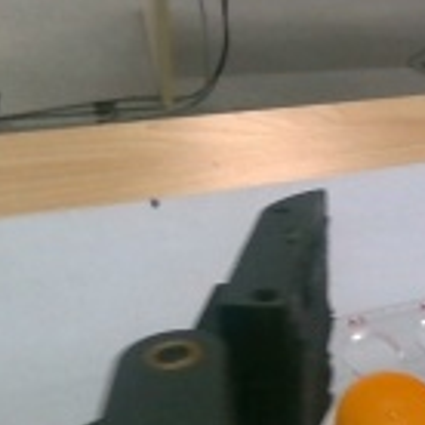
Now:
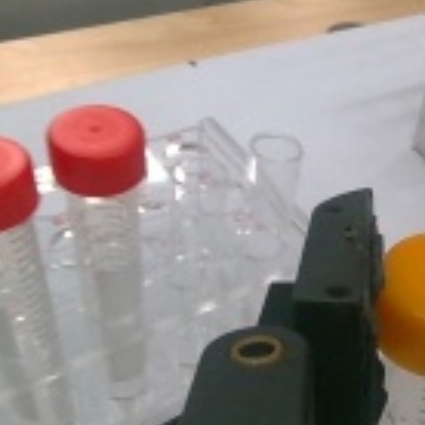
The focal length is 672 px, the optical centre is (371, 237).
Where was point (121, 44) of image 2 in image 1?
[415, 121]
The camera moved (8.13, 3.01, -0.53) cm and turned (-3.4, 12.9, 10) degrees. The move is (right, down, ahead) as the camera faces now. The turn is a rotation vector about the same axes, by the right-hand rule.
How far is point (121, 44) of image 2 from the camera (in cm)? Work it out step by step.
Same point in image 1: (415, 121)
Lens distortion: small
Without the rotation = (415, 121) rotated by (3.4, -12.9, -10) degrees = (238, 85)
Disparity in x = 238 - 121 = 117 px
Pixels from centre = 238 - 371 = -133 px
Depth = (focal length × move right - pixels from centre × move ahead) / disparity = (672 × 8.13 - (-133) × (-0.53)) / 117 = (5463.36 - 70.49) / 117 = 5392.87 / 117 = 46.1 cm
